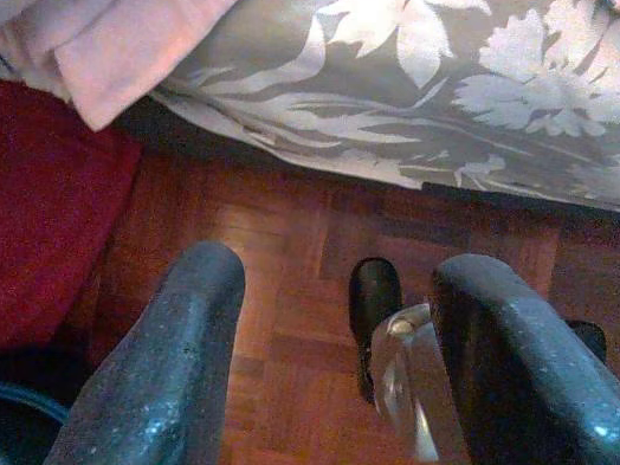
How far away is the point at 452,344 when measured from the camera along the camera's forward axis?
95mm

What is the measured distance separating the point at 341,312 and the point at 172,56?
1.556ft

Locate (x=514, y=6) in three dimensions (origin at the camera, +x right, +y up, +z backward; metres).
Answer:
(0.110, 0.122, -0.260)

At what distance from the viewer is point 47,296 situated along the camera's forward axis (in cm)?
55.8

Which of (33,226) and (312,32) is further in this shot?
(33,226)

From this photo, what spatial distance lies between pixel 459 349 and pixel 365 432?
63.9 cm

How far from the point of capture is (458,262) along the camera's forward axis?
0.097 m

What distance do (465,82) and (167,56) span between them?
17.7 centimetres

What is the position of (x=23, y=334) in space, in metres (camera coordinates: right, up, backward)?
(-0.337, -0.119, -0.545)

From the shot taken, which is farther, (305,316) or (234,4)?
(305,316)

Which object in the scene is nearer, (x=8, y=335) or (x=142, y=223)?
(x=8, y=335)

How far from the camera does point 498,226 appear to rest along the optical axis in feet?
2.225

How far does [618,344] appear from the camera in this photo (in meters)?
0.675

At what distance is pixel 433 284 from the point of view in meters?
0.103

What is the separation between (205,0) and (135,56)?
4.9cm

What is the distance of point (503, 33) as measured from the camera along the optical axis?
0.880 feet

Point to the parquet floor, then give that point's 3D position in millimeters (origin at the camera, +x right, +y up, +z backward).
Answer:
(278, 320), at (-46, -125, -673)

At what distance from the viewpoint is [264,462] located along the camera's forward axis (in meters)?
0.669
